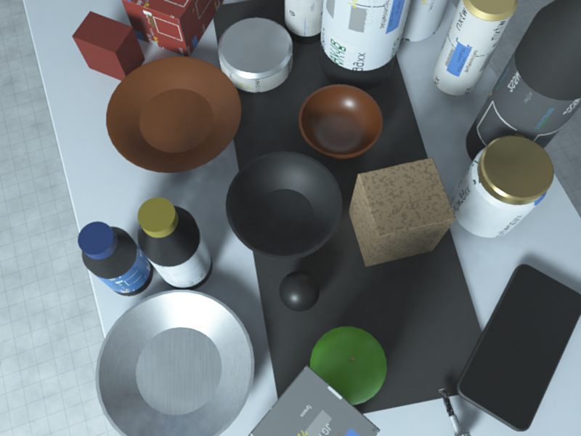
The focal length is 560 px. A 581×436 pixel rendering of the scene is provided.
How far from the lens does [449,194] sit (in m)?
0.613

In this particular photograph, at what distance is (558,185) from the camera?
617mm

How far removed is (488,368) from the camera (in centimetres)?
53.5

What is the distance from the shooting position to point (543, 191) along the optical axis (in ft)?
1.660

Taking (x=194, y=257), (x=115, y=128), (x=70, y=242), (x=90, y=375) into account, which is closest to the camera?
(x=194, y=257)

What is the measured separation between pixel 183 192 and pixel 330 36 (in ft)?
0.752

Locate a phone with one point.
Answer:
(520, 347)

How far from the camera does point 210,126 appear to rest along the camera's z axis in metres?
0.639

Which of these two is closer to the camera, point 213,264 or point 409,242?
point 409,242

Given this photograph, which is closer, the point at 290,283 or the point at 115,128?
the point at 290,283

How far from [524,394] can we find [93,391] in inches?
39.98

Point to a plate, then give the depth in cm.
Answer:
[175, 367], 54.3 cm

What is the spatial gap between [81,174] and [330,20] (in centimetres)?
31.5

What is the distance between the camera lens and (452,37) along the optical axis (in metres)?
0.585

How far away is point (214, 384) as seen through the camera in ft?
1.761

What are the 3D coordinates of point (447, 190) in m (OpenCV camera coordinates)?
(0.171, -0.030, 0.615)

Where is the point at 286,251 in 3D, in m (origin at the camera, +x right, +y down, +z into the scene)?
(-0.004, 0.034, 0.574)

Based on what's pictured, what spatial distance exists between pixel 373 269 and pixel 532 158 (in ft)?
0.607

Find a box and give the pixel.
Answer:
(399, 211)

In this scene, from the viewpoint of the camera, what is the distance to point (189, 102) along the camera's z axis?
0.651 metres

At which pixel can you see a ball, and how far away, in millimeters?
[299,291], 531 millimeters
